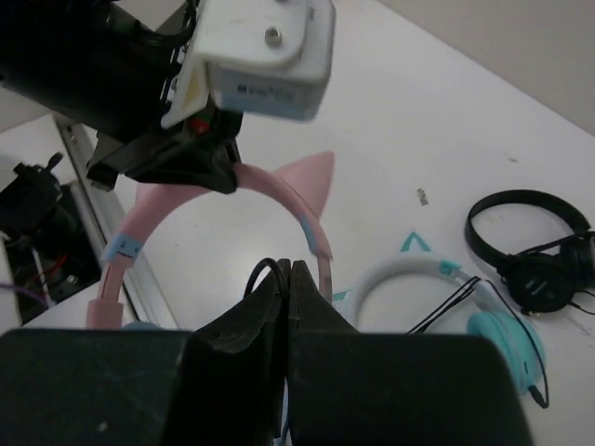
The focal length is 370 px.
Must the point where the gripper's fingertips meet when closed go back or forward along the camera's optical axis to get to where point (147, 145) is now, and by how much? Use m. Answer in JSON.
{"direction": "forward", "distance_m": 0.023}

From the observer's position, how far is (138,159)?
0.619 feet

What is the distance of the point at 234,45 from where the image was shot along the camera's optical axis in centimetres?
11.9

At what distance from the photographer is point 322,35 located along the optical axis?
12.3cm

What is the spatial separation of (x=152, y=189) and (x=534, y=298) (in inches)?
16.77

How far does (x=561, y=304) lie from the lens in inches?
16.20

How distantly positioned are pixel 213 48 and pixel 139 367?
4.53 inches

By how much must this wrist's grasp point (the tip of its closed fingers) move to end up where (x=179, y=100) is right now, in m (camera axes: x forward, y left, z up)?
(-0.003, 0.045, 0.067)

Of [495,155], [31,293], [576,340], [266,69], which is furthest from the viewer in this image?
[495,155]

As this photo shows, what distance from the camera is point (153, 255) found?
513 mm

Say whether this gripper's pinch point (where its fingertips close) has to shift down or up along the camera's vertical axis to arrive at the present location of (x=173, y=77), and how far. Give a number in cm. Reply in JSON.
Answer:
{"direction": "up", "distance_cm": 8.2}

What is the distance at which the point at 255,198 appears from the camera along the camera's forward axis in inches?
21.90

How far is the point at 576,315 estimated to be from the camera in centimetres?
43.7

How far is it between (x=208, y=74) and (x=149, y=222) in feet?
0.612

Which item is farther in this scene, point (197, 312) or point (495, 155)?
point (495, 155)

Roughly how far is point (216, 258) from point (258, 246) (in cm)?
6.1

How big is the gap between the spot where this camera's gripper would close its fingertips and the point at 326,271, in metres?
0.080

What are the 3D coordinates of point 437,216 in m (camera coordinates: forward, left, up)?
(0.523, -0.189, 0.006)

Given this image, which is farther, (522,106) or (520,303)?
(522,106)

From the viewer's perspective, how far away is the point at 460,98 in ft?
2.136

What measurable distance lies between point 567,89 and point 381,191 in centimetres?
35.6

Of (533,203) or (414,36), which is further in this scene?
(414,36)

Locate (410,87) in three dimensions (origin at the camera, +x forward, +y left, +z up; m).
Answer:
(0.674, -0.194, 0.246)

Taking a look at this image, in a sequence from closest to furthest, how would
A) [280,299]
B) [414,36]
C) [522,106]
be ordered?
[280,299] → [522,106] → [414,36]

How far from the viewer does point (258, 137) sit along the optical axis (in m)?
0.624

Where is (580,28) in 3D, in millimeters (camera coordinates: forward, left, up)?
(527, -401, 280)

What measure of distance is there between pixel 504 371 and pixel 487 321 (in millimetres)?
395
